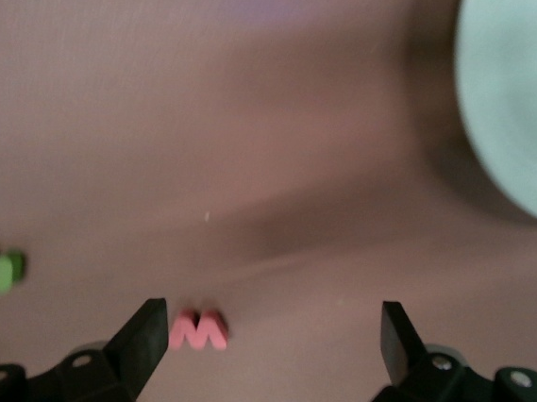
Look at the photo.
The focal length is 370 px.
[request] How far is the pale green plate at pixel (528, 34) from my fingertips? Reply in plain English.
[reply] The fingertips are 16.9 centimetres from the pale green plate at pixel (528, 34).
